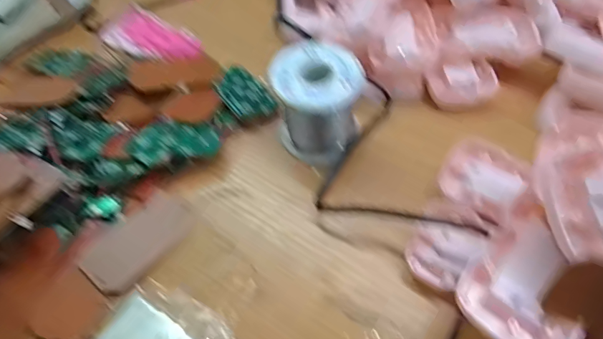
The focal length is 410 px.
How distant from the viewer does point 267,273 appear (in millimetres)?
269

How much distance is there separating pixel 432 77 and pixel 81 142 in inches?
10.82

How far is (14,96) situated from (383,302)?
1.106 ft

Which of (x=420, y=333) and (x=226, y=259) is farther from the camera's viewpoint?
(x=226, y=259)

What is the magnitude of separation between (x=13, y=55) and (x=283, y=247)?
13.02 inches

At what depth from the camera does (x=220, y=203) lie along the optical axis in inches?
11.75

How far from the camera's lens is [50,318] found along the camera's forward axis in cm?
26.1

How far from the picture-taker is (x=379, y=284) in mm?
264

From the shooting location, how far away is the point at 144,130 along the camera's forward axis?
1.070ft

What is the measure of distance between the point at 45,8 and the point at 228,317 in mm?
345

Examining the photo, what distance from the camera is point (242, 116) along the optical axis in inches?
13.37

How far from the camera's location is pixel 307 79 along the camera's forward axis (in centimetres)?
27.6

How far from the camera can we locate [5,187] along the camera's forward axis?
276mm

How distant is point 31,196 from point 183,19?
28.1cm

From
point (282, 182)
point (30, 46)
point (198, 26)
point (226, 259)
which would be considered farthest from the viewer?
point (198, 26)

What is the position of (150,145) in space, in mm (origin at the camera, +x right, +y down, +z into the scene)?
(-112, -18, 317)

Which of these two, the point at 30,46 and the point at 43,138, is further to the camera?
the point at 30,46

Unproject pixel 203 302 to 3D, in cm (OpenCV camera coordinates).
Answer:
(-6.0, 8.2, 26.1)

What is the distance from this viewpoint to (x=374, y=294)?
25.8 cm

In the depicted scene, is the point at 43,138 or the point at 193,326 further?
the point at 43,138

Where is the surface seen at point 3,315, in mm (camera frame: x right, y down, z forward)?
(-180, 89, 264)

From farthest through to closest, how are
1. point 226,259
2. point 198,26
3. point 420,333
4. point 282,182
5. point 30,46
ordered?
point 198,26
point 30,46
point 282,182
point 226,259
point 420,333

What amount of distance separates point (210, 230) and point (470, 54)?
0.835ft
